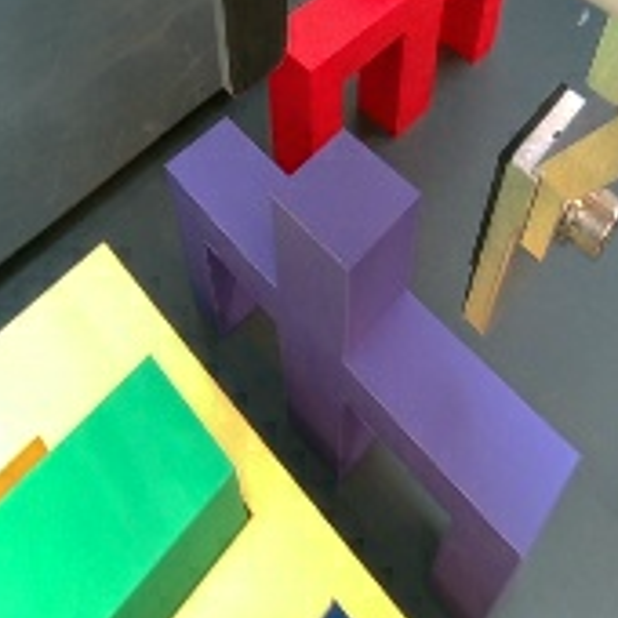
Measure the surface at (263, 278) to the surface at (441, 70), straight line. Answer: 20.7 cm
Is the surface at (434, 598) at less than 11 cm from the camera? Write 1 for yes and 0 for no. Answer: 0
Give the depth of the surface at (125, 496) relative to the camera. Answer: 14.0 cm
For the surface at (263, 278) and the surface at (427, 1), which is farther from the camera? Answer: The surface at (427, 1)
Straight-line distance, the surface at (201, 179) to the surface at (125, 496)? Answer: 9.8 cm
